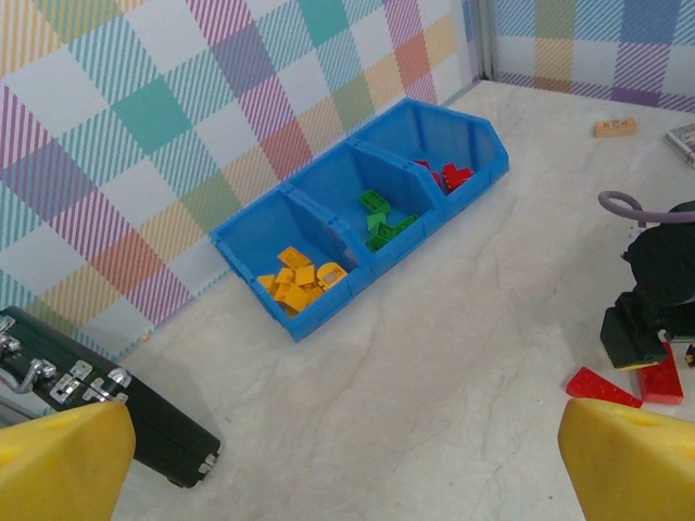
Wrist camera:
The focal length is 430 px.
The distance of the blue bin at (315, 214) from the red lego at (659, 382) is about 18.7 inches.
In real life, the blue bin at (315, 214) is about 18.1 inches long.
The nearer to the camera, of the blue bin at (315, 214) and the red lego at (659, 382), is the red lego.
